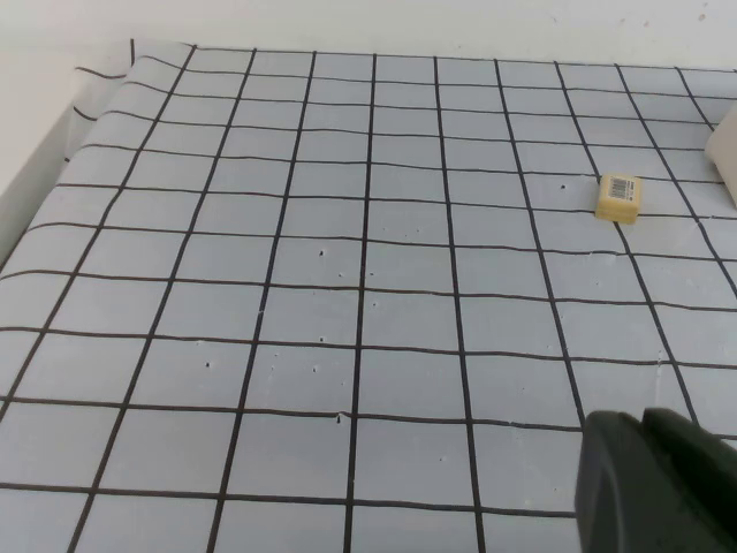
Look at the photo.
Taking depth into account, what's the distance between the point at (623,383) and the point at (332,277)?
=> approximately 139 millimeters
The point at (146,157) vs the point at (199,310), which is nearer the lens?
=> the point at (199,310)
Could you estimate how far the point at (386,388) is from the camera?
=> approximately 286 millimeters
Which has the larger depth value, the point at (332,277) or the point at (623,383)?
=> the point at (332,277)
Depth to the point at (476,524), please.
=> approximately 242 millimeters
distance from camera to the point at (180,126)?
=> approximately 442 millimeters
